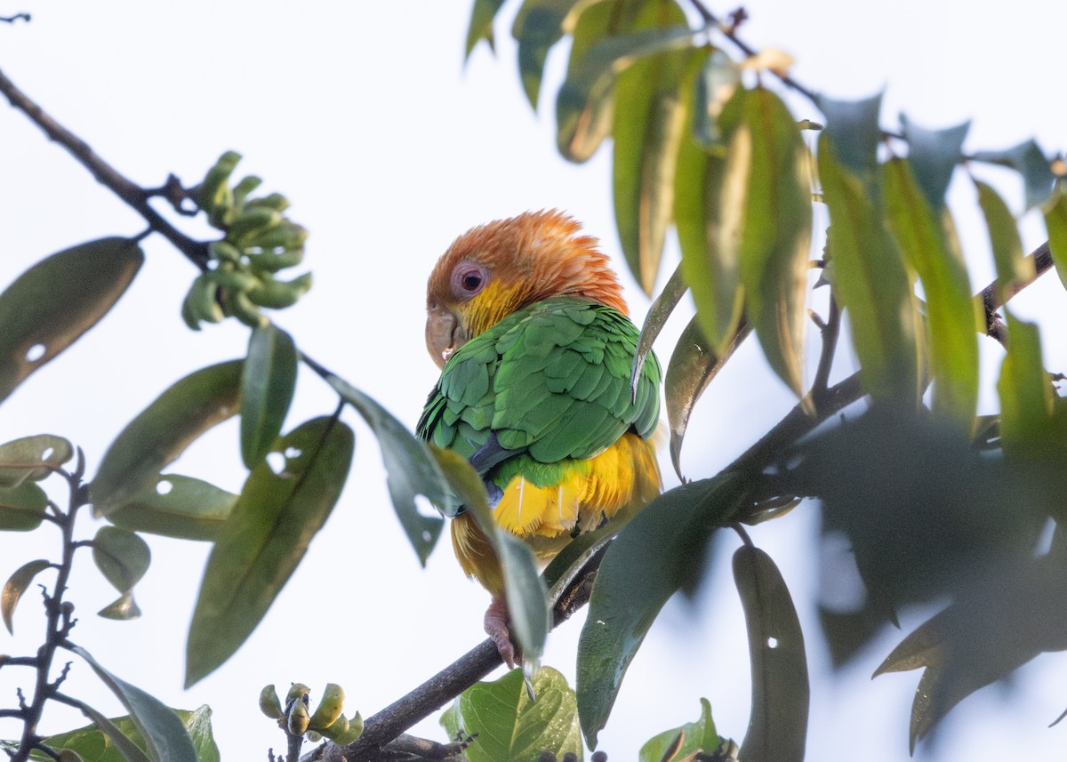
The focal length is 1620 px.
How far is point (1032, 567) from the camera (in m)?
0.38
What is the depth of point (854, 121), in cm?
33.7
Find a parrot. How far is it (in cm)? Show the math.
Pixel: (538, 393)
Edge pixels: (518, 659), (525, 213)
Span in the image = sqrt((525 - 518)^2 + (659 - 213)^2) = 446 px
Real span: about 17.5 cm
Depth = focal length * real span / span in the image = 1620 * 17.5 / 446 = 63.6 cm
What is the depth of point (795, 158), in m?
0.35
